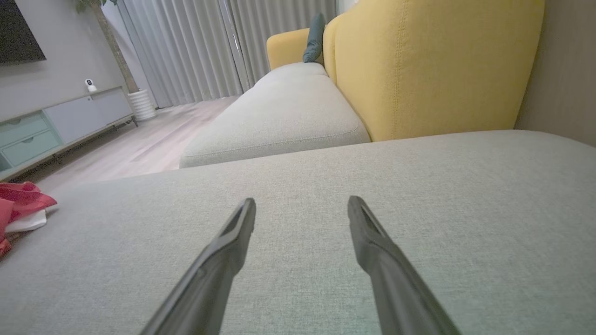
I need to know which is nearer the camera, the surface at (416, 161) or the surface at (482, 77).

surface at (416, 161)

From this vantage point, how far off is the surface at (246, 49), in inches? Number only.

132.0

Of the two, the surface at (57, 154) and the surface at (522, 115), which is closest to the camera?

surface at (522, 115)

How far would I have to move to get from the surface at (416, 161) to the surface at (377, 21) in a straight line, in inches? Number only.

14.8

So which is further, the surface at (377, 21) or the surface at (521, 157)?

surface at (377, 21)

The surface at (522, 115) is how far from the surface at (246, 49), in inches? Number only.

143.0

